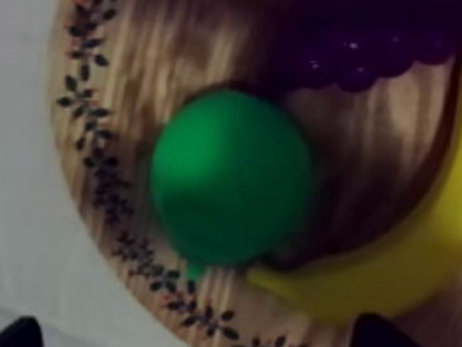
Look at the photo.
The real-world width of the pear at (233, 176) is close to 6.5 centimetres.
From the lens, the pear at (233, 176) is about 18.0 centimetres away.
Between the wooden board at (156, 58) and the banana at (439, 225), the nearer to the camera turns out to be the banana.
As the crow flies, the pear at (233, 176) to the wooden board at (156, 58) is 8.5 centimetres.
